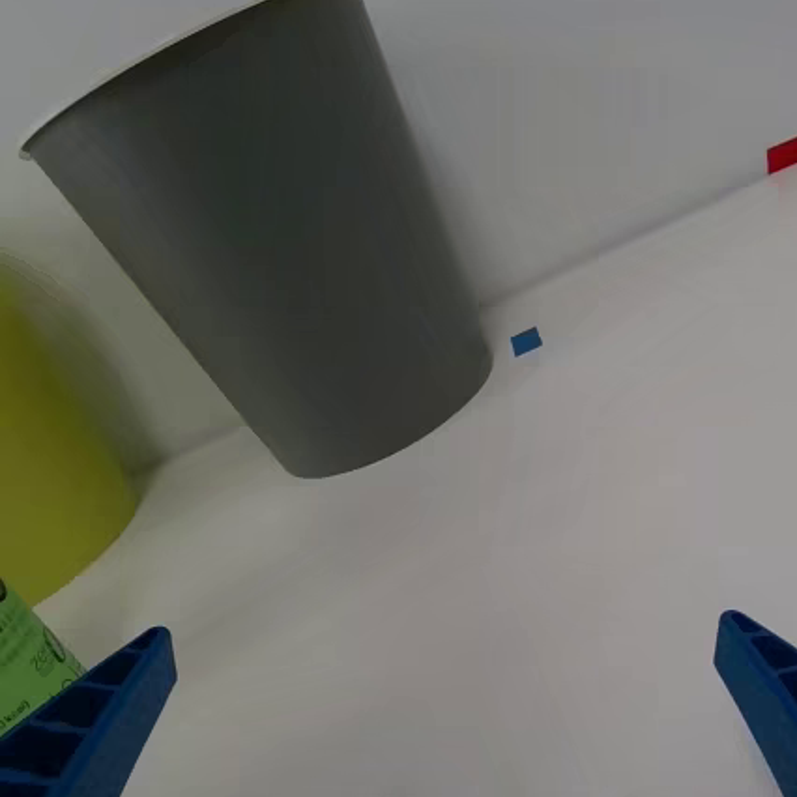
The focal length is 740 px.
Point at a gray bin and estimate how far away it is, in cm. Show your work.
Pixel: (281, 240)
Edges: (178, 39), (379, 461)
Apparent size = √((379 − 178)² + (461 − 39)²) = 467 px
Actual size ≈ 23.1 cm
Depth = focal length × actual size ÷ apparent size = 740 × 23.1 ÷ 467 = 36.6 cm
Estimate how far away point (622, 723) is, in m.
0.202
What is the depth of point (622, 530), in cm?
27.2
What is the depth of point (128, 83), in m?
0.318
